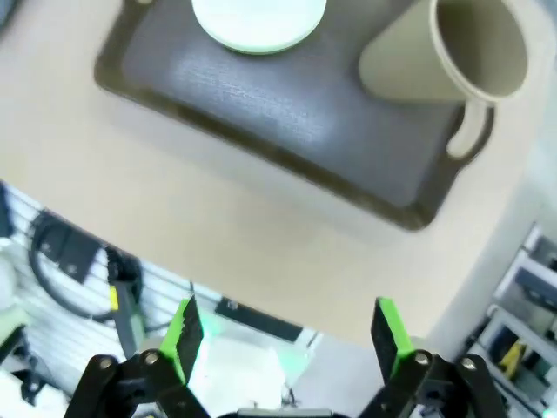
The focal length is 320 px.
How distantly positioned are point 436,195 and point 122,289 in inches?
18.01

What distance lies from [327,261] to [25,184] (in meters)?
0.373

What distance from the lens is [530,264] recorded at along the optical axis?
1289mm

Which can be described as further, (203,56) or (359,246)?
(359,246)

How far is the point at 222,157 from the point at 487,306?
5.535ft

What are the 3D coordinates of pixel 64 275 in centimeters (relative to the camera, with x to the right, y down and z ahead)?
(-39.0, 10.6, 46.5)

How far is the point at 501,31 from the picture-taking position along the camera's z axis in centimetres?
15.3

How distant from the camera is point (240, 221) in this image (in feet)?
1.065

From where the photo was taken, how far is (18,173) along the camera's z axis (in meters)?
0.282

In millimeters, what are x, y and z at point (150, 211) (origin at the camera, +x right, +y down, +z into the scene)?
(-139, -6, 312)

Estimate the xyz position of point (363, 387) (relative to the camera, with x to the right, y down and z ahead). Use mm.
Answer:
(431, 913, 1478)

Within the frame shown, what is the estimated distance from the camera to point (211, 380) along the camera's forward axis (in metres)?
0.424

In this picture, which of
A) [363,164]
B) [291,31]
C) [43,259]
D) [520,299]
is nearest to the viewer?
[291,31]

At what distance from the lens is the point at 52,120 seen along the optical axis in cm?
27.2

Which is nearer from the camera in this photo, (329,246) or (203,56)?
(203,56)

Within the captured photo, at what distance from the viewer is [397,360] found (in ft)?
0.307

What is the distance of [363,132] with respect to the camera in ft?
1.008

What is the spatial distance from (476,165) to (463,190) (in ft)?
0.117

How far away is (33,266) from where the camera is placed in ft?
1.452

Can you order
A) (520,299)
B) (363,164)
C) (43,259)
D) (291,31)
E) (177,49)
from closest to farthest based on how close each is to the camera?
1. (291,31)
2. (177,49)
3. (363,164)
4. (43,259)
5. (520,299)

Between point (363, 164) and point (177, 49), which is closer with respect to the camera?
point (177, 49)

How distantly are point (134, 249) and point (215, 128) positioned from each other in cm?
16.1

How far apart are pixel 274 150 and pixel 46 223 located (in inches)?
16.27
